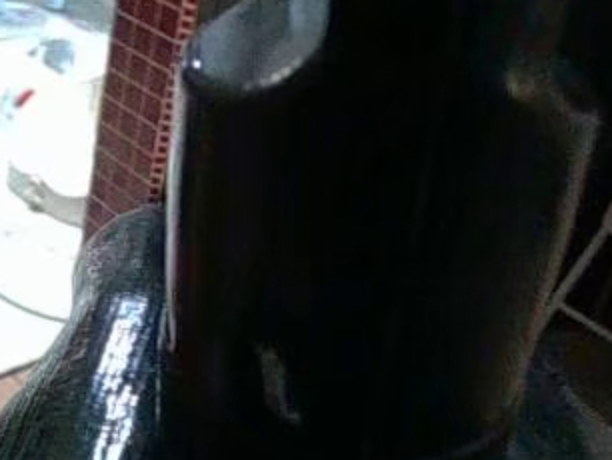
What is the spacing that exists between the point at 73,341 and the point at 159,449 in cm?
1.2

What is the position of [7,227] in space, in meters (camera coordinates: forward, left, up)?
(1.449, 0.551, 0.003)

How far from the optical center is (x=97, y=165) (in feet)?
4.388

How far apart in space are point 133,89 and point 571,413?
1.224 metres

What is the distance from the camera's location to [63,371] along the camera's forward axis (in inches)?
2.47

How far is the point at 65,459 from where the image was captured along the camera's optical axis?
5.6cm

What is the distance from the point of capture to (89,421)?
0.193ft

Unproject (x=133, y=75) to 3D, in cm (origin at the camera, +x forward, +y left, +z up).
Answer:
(123.0, 26.8, 23.7)

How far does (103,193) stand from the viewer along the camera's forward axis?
1.340 meters

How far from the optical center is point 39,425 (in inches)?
2.31

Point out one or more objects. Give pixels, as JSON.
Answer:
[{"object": "black grip", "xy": [373, 135]}]

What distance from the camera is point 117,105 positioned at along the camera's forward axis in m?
1.269

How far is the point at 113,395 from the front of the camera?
61 mm
